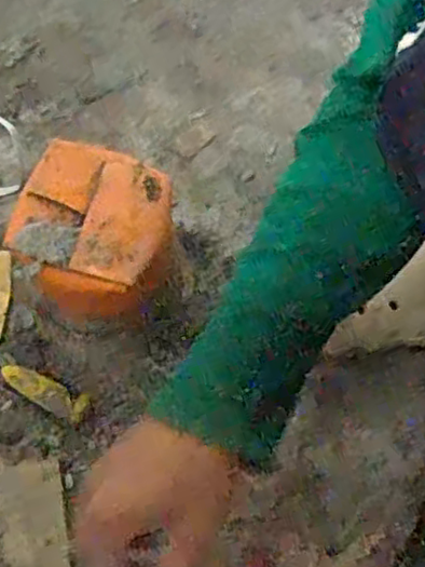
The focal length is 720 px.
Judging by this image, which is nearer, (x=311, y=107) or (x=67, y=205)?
(x=67, y=205)

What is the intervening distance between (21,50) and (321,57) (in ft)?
0.99

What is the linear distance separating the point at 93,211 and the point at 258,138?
273 millimetres

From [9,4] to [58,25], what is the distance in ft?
0.20

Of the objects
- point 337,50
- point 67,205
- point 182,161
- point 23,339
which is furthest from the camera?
point 337,50

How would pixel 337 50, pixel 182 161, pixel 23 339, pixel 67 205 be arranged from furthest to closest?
pixel 337 50, pixel 182 161, pixel 23 339, pixel 67 205

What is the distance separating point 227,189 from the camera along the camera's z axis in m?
0.66

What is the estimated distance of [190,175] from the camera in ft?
2.18

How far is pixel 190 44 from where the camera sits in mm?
734

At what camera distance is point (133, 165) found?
0.49 metres

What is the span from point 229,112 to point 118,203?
27.1 cm

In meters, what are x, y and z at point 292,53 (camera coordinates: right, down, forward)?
(0.081, -0.233, 0.736)

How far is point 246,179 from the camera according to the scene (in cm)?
67.1

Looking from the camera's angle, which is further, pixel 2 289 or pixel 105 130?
pixel 105 130

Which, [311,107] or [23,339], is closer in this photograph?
[23,339]

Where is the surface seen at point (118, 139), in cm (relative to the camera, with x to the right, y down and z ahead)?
(-9.0, -13.6, 68.1)

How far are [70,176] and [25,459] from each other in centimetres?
22.8

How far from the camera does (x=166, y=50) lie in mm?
728

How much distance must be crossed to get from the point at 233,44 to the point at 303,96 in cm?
9.2

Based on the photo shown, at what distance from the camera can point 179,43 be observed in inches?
28.85

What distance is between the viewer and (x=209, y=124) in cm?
69.9

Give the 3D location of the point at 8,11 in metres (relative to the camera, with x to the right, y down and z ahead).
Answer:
(-0.212, -0.282, 0.742)

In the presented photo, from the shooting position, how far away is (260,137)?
2.283 ft
